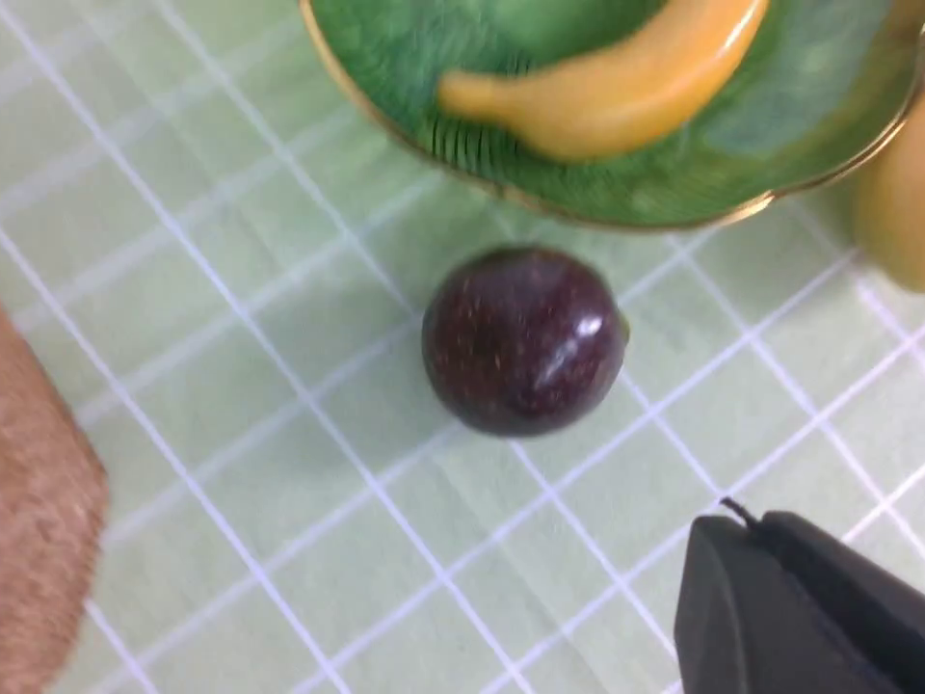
The real width of the round purple fruit near column 522, row 336 is roughly 6.1 centimetres.
In camera coordinates, the round purple fruit near column 522, row 336 has a depth of 25.5 centimetres.
